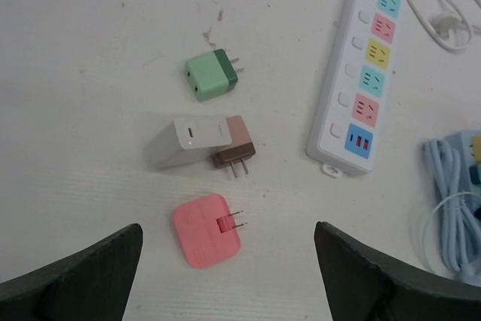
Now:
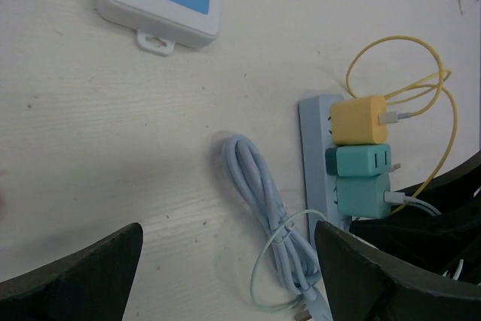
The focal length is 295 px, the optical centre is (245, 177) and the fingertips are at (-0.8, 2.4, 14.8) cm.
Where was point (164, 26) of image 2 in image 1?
[342, 163]
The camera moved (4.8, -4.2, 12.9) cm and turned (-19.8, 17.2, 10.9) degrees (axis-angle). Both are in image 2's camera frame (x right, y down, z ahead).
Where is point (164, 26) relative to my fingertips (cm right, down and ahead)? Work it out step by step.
Match in image 1: (342, 163)
Lens distortion: small
With the camera's turn undone = (342, 163) rotated by (19.8, -17.2, -10.9) degrees = (239, 47)
Parallax in x = 239 − 164 = 75 px
Pixels from centre = 239 − 245 = -6 px
Depth = (focal length × move right − pixels from centre × move ahead) / parallax = (295 × 4.8 − (-6) × 12.9) / 75 = (1416 − (-77.4)) / 75 = 1493.4 / 75 = 19.9 cm
Right of the camera = (x − centre x) × depth / focal length = (164 − 245) × 19.9 / 295 = -5.5 cm
Down from the camera = (y − centre y) × depth / focal length = (26 − 177) × 19.9 / 295 = -10.2 cm
From the fingertips = (right, down, depth) − fingertips = (-5.5, -10.2, 19.9) − (-0.8, 2.4, 14.8) = (-4.7, -12.6, 5.1) cm
Is that point where the fingertips would close? no
